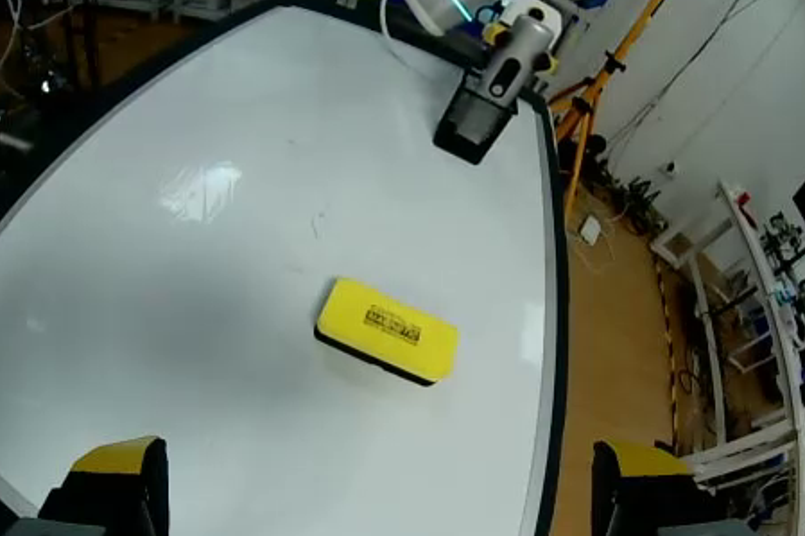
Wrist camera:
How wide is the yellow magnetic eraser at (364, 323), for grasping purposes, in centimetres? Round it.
approx. 5 centimetres

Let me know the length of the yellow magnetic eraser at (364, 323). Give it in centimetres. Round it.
approx. 11 centimetres

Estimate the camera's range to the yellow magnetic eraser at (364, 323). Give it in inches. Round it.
approx. 11 inches

